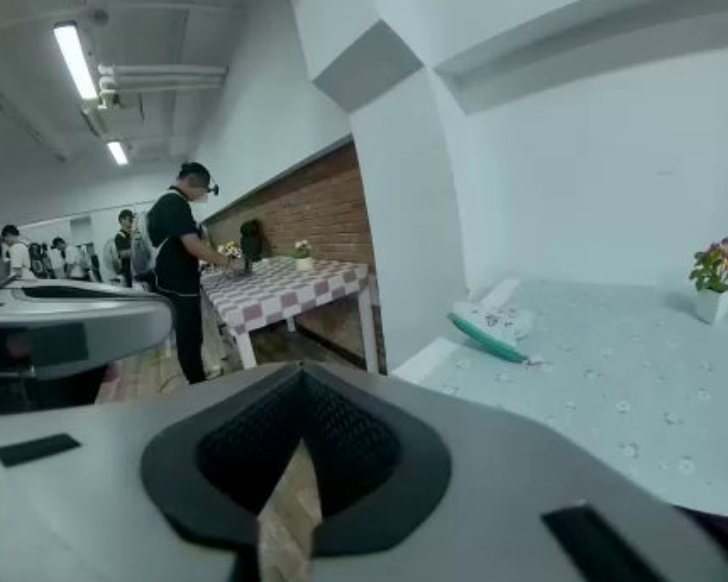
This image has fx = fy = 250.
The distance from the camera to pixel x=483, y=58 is 600 millimeters.
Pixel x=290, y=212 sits 1940 millimeters from the camera.
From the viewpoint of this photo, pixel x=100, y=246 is 3460 millimeters away.
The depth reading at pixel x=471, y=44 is 530 millimeters.
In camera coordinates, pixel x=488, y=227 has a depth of 897 millimeters.
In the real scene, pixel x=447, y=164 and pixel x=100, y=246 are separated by 6231 millimeters, point to point.
